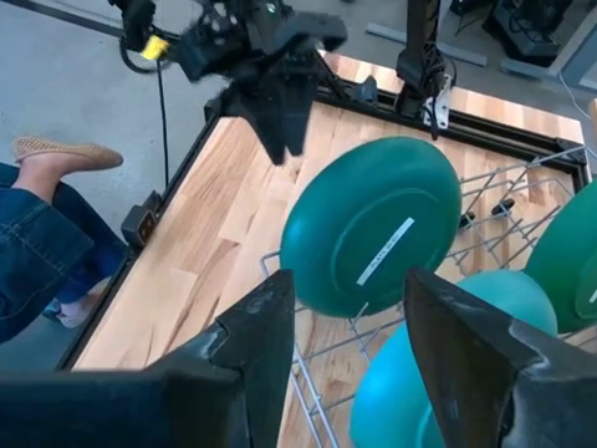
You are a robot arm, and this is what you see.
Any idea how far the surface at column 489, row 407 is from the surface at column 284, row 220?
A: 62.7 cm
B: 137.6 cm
A
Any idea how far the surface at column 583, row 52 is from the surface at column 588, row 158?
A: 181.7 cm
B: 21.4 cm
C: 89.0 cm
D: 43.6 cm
A
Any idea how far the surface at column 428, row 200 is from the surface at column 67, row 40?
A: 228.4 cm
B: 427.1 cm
A
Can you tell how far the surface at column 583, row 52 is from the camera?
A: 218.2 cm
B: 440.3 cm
A
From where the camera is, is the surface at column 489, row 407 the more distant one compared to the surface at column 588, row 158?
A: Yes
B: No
B
